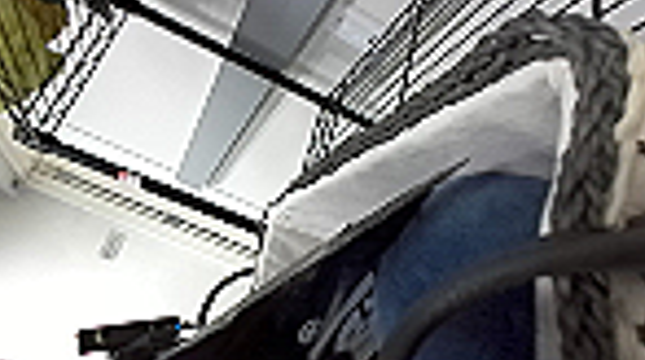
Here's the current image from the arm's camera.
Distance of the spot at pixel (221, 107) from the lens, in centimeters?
The range from the camera to the spot at pixel (221, 107) is 100.2 centimeters.
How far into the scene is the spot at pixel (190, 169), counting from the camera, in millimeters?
The camera sees the spot at pixel (190, 169) at a depth of 1407 millimeters.
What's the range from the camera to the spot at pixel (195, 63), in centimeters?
Looking through the camera, the spot at pixel (195, 63) is about 88.4 centimeters away.
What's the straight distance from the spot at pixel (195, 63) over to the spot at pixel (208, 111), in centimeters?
The segment joining the spot at pixel (195, 63) and the spot at pixel (208, 111) has a length of 17.4 centimeters.
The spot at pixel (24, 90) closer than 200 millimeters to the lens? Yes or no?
no
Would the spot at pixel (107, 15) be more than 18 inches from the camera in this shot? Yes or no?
yes
